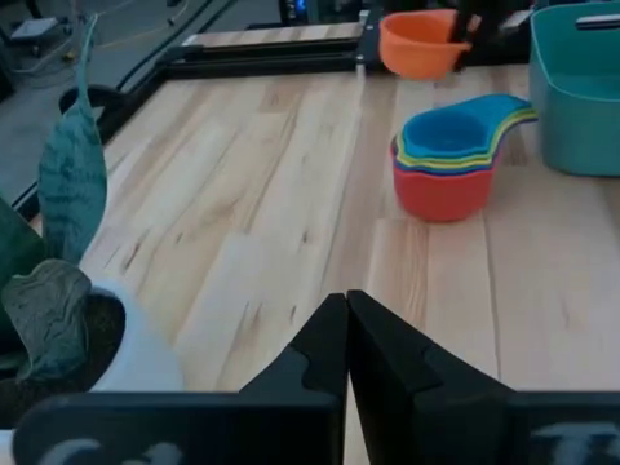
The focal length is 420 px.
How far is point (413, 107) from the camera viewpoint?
48.6cm

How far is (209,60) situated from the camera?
659mm

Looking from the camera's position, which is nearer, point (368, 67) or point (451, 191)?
point (451, 191)

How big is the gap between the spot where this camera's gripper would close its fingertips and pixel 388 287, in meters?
0.205

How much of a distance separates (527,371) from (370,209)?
6.99 inches

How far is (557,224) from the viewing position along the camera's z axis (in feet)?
1.077

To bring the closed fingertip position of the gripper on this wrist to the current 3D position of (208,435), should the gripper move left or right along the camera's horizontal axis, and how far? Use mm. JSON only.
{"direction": "left", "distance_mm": 18}

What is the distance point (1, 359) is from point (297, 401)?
21.8 centimetres

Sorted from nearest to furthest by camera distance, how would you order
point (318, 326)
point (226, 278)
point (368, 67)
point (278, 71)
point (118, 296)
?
point (318, 326), point (118, 296), point (226, 278), point (368, 67), point (278, 71)

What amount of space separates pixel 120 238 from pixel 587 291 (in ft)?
1.256

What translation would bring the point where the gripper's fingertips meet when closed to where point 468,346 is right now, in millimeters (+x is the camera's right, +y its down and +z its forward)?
(92, 52, 156)

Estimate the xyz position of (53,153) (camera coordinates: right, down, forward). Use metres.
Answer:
(-0.114, -0.035, 0.183)

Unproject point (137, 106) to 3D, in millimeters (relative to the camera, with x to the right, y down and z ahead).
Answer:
(-242, -177, 584)

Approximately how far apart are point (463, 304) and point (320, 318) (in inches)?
8.97

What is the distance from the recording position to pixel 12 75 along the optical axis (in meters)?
3.116

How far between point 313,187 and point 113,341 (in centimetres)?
23.4

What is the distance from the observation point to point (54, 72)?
3.126 meters

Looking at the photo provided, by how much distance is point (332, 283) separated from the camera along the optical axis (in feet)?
1.043

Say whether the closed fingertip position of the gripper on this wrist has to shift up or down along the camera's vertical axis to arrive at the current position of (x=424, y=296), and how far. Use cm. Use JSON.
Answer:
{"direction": "down", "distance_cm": 2.5}

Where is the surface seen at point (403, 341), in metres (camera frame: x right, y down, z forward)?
(0.017, 0.020, 0.076)

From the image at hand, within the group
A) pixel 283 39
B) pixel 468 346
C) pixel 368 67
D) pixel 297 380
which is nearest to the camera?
pixel 297 380

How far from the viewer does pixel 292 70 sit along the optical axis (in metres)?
0.594

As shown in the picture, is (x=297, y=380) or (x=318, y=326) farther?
(x=318, y=326)

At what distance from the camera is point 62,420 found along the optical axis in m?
0.035

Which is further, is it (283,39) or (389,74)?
(283,39)

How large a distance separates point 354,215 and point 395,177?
5.0 centimetres

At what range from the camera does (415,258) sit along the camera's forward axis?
32.4 centimetres
